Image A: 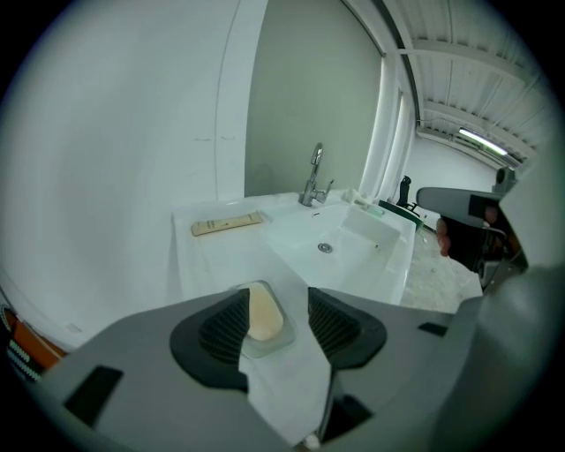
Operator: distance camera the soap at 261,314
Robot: 17 cm
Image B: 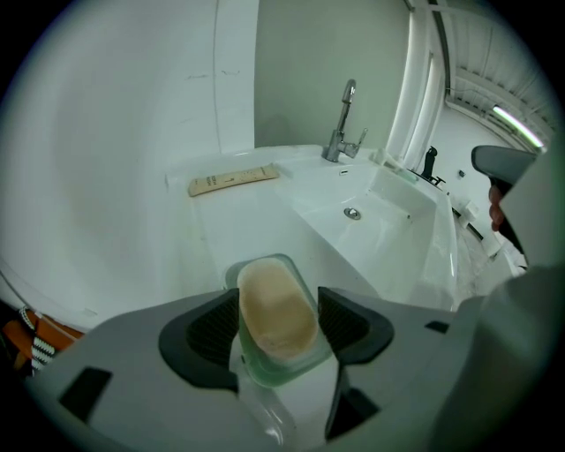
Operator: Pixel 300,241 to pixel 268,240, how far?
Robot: 4 cm
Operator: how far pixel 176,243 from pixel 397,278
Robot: 48 cm
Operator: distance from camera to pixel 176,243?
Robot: 16 cm
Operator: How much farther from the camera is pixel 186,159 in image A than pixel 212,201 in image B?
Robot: 5 cm
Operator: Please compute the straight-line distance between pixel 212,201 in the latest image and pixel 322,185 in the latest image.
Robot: 32 cm
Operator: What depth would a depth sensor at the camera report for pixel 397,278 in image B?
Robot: 27 cm
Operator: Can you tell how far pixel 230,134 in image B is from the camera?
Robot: 28 cm
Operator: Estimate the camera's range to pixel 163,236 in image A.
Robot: 33 cm
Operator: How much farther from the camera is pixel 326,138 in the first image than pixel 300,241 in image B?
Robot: 62 cm
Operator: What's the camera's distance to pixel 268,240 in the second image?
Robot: 19 cm
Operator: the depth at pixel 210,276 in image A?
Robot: 23 cm
